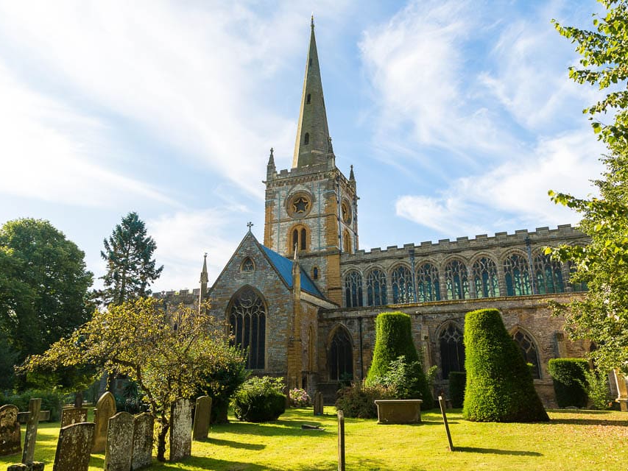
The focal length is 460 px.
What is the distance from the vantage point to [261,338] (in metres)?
28.7

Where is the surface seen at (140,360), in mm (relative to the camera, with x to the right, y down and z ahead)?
(-3825, 2773, 10190)

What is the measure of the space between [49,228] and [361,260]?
24.7 metres

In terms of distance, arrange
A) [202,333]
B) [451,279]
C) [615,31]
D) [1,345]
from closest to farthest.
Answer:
1. [615,31]
2. [202,333]
3. [1,345]
4. [451,279]

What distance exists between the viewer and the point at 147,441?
9.58 metres

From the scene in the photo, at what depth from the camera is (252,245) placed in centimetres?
3049

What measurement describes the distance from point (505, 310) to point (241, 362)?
16.0 meters

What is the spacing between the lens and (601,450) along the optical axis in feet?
32.3

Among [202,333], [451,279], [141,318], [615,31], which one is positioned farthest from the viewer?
[451,279]

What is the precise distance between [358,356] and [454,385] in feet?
22.3

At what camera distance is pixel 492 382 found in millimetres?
14916

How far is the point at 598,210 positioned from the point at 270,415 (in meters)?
14.4

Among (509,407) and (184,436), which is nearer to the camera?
(184,436)

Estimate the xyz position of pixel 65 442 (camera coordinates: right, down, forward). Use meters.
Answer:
(-4.24, 3.54, 7.87)

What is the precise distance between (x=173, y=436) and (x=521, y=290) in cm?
3051

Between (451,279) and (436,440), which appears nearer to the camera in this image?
(436,440)

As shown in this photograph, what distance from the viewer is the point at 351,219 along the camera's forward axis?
148 feet

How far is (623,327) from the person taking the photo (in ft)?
48.6

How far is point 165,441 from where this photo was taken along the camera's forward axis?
34.7ft

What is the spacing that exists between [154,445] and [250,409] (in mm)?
6456

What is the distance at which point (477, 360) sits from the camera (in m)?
15.6

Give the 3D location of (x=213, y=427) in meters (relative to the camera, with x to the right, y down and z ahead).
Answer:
(-3.52, 6.72, 16.12)

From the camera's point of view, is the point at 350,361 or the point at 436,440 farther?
the point at 350,361
